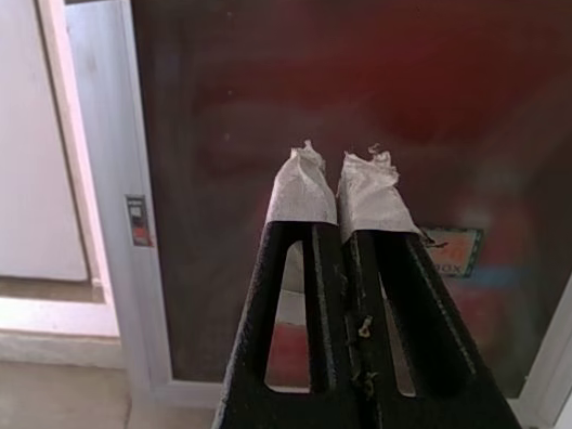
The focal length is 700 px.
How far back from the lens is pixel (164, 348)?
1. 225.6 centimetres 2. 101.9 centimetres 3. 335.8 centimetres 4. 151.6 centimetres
2.
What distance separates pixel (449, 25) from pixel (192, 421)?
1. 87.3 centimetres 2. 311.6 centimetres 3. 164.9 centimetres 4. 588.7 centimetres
1.
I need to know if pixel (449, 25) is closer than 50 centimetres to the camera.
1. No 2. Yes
1.
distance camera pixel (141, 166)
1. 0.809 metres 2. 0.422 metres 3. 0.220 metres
1.
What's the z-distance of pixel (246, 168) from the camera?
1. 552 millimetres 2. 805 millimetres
2.
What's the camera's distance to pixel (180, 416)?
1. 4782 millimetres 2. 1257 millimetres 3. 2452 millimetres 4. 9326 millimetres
2.
